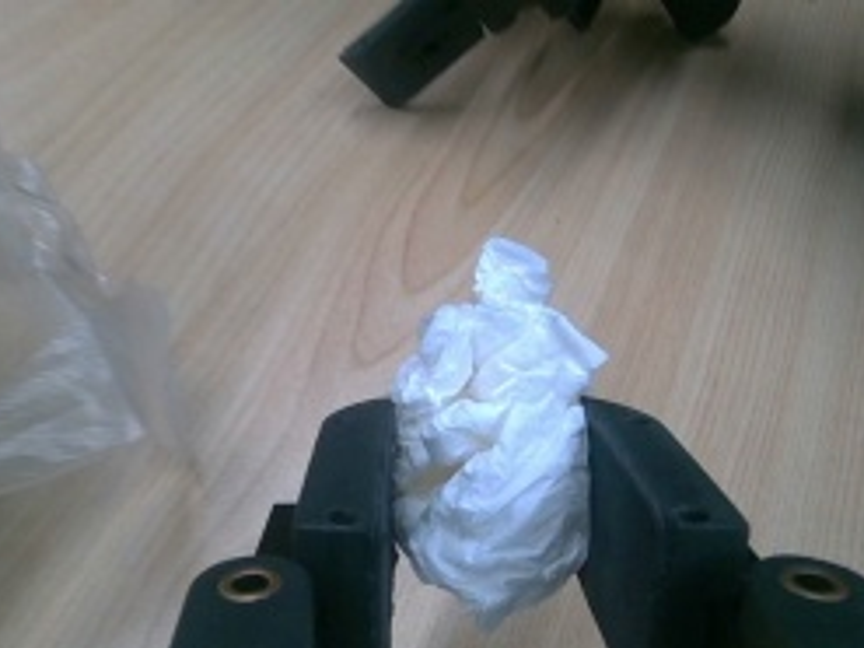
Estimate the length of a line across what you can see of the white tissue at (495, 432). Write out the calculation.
Real size ≈ 2.3 cm
Endpoints: (401, 424), (582, 440)
Size in pixels = √((582 − 401)² + (440 − 424)²) = 182 px
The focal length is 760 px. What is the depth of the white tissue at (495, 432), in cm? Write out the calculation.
Depth = focal length × real size ÷ size in pixels = 760 × 2.3 ÷ 182 = 9.6 cm
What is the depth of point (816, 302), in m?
0.214
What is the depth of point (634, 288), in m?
0.210
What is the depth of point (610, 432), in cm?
9.0
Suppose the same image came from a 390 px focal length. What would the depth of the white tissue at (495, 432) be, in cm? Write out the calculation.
Depth = focal length × real size ÷ size in pixels = 390 × 2.3 ÷ 182 = 4.9 cm
